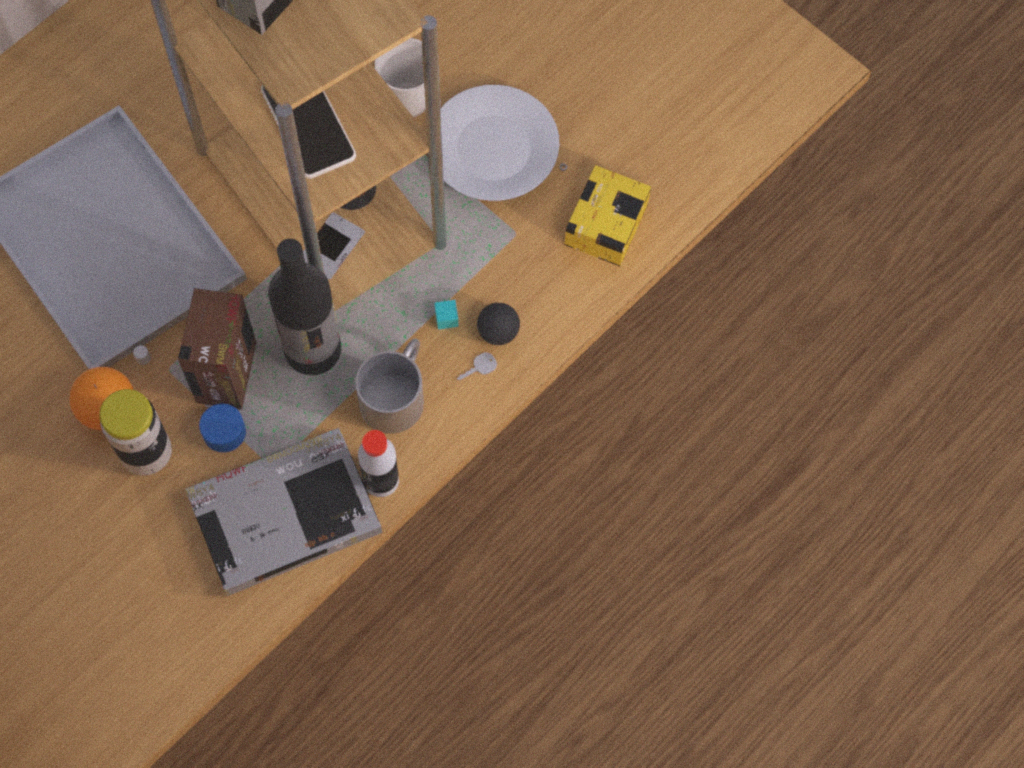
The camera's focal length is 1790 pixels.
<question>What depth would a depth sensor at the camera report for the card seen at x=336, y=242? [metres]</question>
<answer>The camera sees the card seen at x=336, y=242 at a depth of 2.41 m.</answer>
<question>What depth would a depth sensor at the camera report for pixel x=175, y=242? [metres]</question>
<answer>Pixel x=175, y=242 lies at roughly 2.41 m from the camera.</answer>
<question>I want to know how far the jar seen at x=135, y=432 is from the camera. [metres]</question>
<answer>Seen from the camera, the jar seen at x=135, y=432 lies at a depth of 2.16 m.</answer>
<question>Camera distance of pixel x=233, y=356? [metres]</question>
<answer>The distance between the lens and pixel x=233, y=356 is 2.22 m.</answer>
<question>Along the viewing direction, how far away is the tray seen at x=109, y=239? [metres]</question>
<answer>The tray seen at x=109, y=239 sits 2.41 m from the camera.</answer>
